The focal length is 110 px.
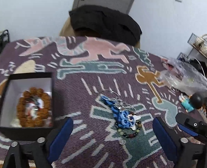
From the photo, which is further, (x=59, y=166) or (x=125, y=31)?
(x=125, y=31)

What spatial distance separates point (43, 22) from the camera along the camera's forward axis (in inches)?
47.10

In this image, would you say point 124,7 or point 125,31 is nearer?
point 125,31

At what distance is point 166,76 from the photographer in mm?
387

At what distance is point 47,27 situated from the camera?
1.29 m

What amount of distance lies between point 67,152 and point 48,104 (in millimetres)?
91

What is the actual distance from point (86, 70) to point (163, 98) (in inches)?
10.62

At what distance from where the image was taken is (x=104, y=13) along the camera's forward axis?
0.56 metres

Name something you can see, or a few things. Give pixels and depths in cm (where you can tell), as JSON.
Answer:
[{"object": "box", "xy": [4, 106]}, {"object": "cloth", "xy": [80, 163], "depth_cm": 14.2}, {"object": "brown bracelet", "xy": [32, 108]}]

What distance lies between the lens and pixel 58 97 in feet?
0.74

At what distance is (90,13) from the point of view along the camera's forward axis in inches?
20.88

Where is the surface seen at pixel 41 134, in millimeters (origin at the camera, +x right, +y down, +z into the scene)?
(-95, 74, 129)

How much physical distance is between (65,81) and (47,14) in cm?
150.2

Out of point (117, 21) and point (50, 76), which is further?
point (117, 21)

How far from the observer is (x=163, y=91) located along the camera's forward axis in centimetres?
35.1

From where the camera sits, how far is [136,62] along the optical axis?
0.44 m

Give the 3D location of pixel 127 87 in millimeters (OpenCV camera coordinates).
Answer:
(73, 9, 315)

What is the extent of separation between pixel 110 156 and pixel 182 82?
14.14 inches
